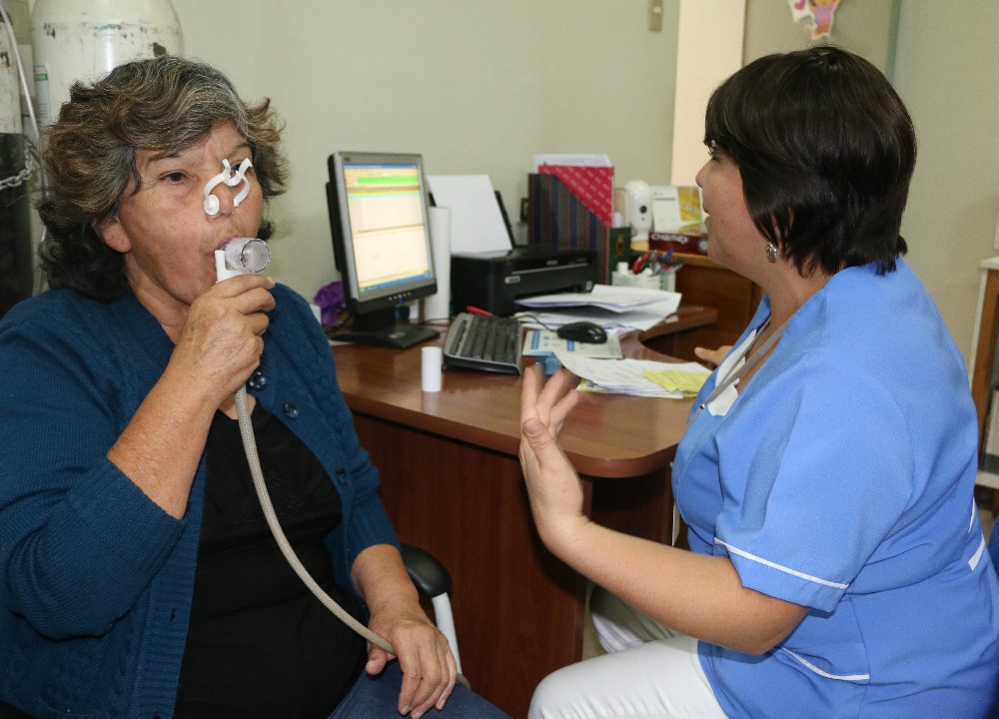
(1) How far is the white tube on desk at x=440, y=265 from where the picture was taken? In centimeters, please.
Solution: Approx. 268.7 cm.
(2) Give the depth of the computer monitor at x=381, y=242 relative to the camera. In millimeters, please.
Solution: Approx. 2485 mm.
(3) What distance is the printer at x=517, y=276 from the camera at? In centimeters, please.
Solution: Approx. 274.0 cm.
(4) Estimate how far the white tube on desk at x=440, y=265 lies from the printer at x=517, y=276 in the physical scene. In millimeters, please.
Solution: Approx. 176 mm.
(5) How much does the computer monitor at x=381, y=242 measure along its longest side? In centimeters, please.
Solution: Approx. 38.5 cm.
